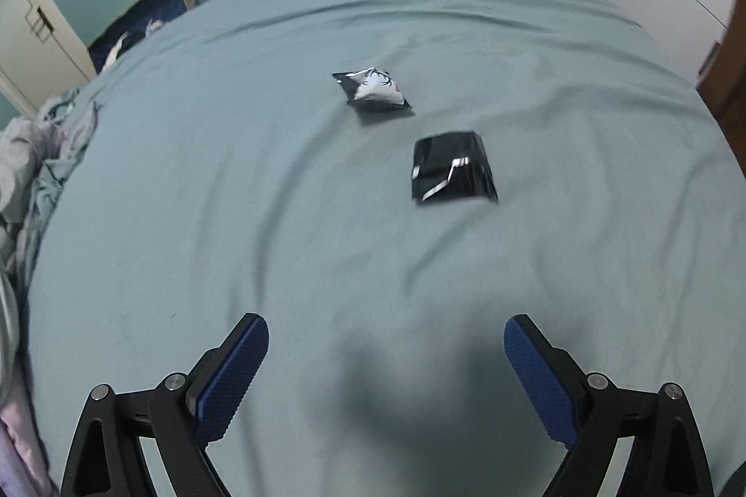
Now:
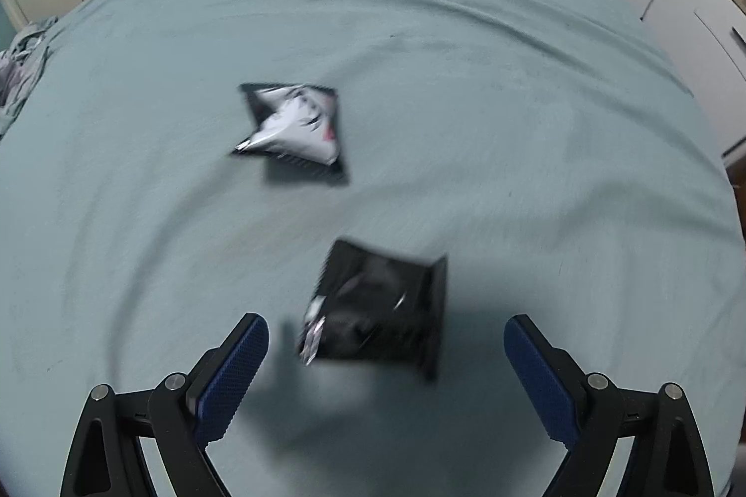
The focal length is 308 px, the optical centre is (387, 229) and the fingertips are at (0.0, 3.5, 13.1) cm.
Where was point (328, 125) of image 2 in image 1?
[395, 85]
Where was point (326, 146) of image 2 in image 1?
[398, 94]
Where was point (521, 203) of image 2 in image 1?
[514, 106]
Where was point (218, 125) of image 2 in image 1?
[318, 103]
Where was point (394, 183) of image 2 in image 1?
[439, 109]
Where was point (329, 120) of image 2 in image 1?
[394, 82]
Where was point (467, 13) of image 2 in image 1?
[449, 13]
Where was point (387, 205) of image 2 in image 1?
[439, 120]
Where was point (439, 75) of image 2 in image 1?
[444, 54]
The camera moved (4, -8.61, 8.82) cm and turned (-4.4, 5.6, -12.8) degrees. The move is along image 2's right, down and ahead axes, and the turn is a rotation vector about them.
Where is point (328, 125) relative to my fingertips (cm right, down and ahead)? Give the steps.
Same point in image 1: (395, 85)
Lens distortion: too large to triangulate
Depth ≈ 14.5 cm
Right of the camera ≈ -2.9 cm
Down from the camera ≈ -5.2 cm
From the fingertips = (right, down, depth) − fingertips = (-2.9, -5.2, 14.5) − (0.0, 3.5, 13.1) = (-2.9, -8.7, 1.4) cm
Between the fingers? no
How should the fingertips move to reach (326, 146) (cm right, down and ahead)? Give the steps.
Same point in image 1: (398, 94)
Lens distortion: too large to triangulate
Depth ≈ 13.8 cm
Right of the camera ≈ -2.9 cm
Down from the camera ≈ -3.9 cm
From the fingertips = (right, down, depth) − fingertips = (-2.9, -3.9, 13.8) − (0.0, 3.5, 13.1) = (-2.9, -7.4, 0.7) cm
Between the fingers? no
